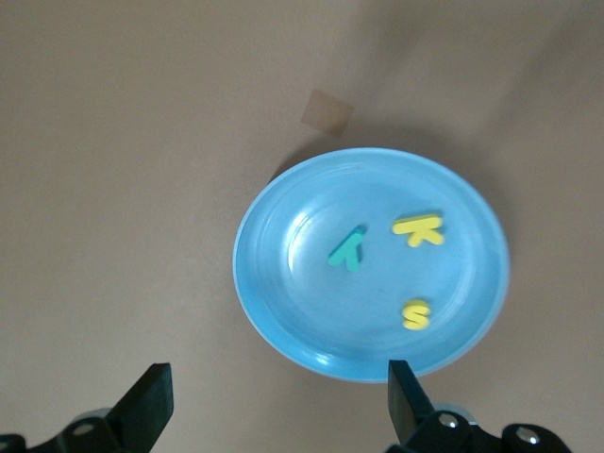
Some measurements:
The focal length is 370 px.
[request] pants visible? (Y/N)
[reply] N
[request] Work out how far the blue plate at (283, 322) is from the camera's viewpoint. Give it in cm.
[reply] 30.4 centimeters
